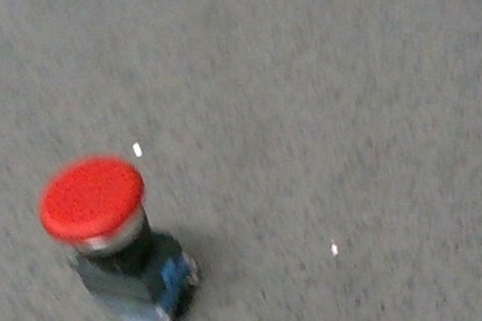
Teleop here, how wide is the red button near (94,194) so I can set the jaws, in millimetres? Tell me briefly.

Best guess: 36 millimetres.

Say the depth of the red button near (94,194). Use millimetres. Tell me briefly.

Approximately 224 millimetres.

